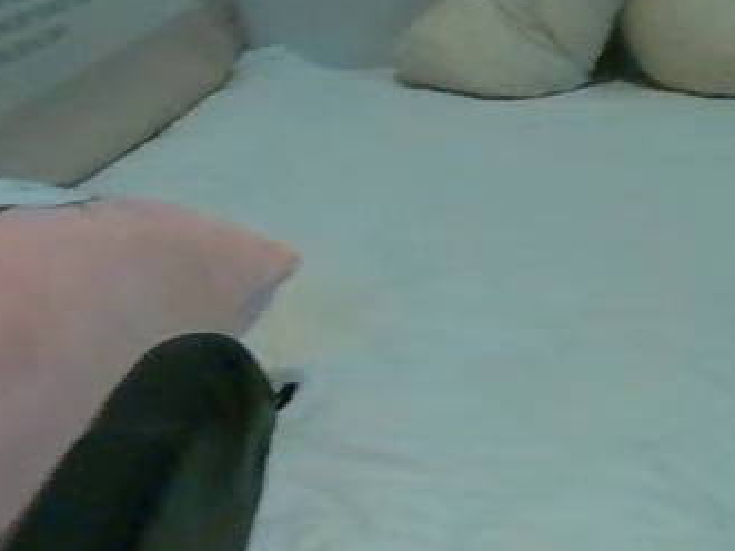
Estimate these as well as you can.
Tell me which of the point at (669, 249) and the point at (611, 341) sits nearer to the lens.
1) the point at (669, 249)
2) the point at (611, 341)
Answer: 2
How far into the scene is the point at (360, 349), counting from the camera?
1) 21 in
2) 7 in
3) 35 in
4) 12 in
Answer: 1
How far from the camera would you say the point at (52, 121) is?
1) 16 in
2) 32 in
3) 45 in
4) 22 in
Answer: 2
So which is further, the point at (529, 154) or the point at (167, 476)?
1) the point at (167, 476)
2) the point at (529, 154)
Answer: 2
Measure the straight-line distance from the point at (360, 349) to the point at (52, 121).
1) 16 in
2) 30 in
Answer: 1
